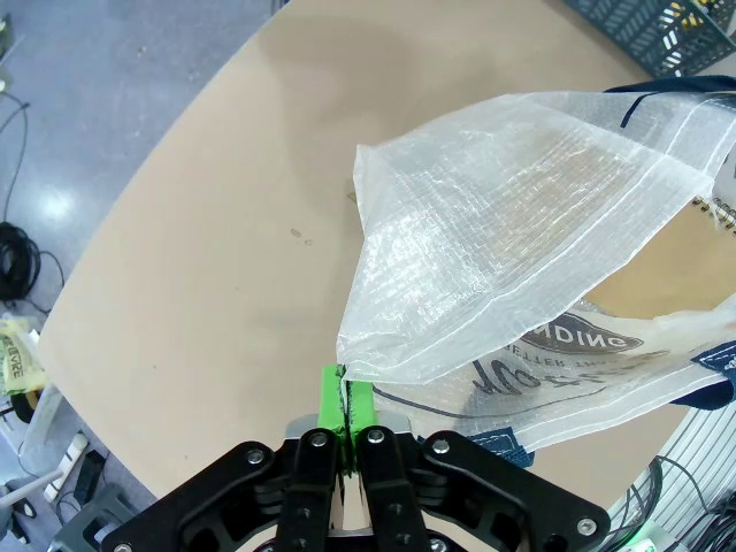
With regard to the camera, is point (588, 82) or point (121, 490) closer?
point (588, 82)

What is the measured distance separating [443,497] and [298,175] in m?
0.305

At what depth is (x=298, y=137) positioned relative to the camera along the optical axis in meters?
0.352

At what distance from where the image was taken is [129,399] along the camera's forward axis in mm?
370

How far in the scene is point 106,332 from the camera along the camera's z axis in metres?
0.369

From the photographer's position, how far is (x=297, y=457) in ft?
0.325

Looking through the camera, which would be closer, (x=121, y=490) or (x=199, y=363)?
(x=199, y=363)

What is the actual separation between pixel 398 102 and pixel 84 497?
6.175ft

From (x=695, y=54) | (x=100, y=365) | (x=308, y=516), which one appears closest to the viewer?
(x=308, y=516)

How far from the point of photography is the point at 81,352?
1.222ft

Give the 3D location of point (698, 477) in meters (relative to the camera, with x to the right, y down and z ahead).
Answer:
(0.393, 0.234, 0.341)

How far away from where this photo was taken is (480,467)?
93mm

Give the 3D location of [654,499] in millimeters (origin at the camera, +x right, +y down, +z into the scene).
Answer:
(321, 244, 341)

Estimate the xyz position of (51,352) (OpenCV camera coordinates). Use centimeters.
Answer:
(-36.4, 8.2, 37.6)

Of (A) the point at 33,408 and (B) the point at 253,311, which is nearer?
(B) the point at 253,311

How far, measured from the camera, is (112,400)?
37.1 cm

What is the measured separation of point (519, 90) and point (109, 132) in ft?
4.958

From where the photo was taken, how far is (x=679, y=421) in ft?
1.101

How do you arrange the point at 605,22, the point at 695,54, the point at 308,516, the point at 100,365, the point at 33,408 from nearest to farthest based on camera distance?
1. the point at 308,516
2. the point at 695,54
3. the point at 605,22
4. the point at 100,365
5. the point at 33,408

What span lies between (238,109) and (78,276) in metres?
0.243

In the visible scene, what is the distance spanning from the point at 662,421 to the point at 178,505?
44.1 cm

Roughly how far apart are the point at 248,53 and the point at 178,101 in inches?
44.72

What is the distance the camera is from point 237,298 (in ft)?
1.177
